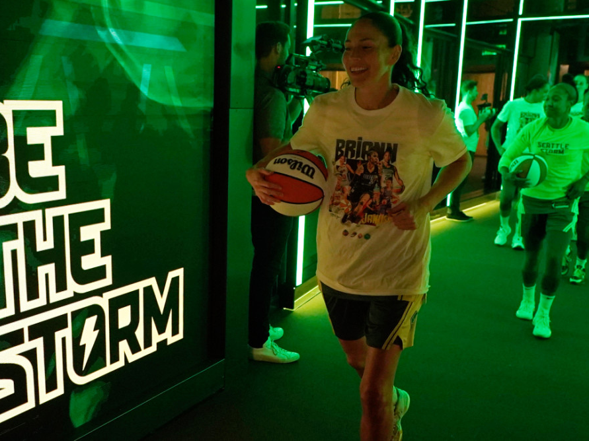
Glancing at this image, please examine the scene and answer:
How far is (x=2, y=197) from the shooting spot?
1902 millimetres

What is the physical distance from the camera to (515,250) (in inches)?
266

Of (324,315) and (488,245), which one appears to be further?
(488,245)

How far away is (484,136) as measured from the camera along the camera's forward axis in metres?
15.5

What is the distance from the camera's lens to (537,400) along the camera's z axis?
315 centimetres

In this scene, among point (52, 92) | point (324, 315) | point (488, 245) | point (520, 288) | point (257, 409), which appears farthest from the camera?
point (488, 245)

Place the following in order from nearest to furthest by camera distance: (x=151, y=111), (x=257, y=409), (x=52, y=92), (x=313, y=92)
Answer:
1. (x=52, y=92)
2. (x=151, y=111)
3. (x=257, y=409)
4. (x=313, y=92)

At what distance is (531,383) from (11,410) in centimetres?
265

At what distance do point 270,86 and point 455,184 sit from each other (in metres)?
1.41

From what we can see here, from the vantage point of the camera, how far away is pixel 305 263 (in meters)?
4.92

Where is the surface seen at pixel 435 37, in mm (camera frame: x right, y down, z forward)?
(1861, -2426, 7926)

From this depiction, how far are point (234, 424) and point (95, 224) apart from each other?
1190 millimetres

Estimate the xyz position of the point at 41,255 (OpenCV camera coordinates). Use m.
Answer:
(-0.89, 0.12, 2.07)

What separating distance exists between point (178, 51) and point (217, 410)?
5.61ft

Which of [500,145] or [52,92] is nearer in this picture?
[52,92]

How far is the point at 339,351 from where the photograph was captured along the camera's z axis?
3682 millimetres

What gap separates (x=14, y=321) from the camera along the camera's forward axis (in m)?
2.02

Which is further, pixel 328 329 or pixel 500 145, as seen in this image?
pixel 500 145

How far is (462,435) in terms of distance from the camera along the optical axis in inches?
109

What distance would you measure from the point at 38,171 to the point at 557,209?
10.6 ft

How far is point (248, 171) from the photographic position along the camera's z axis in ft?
7.20

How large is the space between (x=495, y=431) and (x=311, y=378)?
3.24 ft

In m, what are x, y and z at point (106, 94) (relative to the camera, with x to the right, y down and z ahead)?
(-0.70, -0.47, 2.22)
